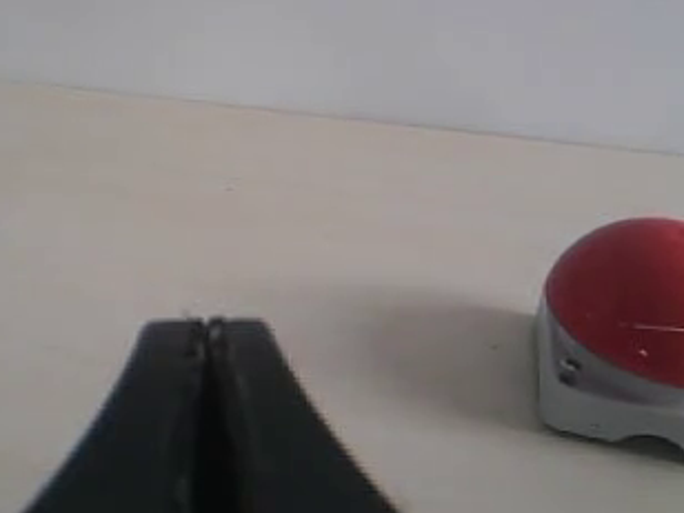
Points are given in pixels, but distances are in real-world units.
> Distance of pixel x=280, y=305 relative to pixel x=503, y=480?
About 5.2 inches, straight-line.
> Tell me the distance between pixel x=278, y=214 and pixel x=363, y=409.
Approximately 6.3 inches.
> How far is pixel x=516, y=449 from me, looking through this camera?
Close to 18.1 inches.
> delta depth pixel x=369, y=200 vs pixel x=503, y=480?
7.1 inches behind.
